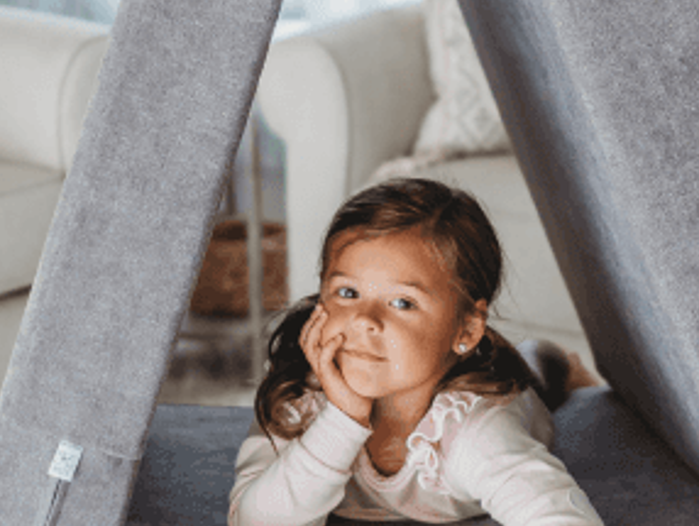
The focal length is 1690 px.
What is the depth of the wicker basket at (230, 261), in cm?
329.3
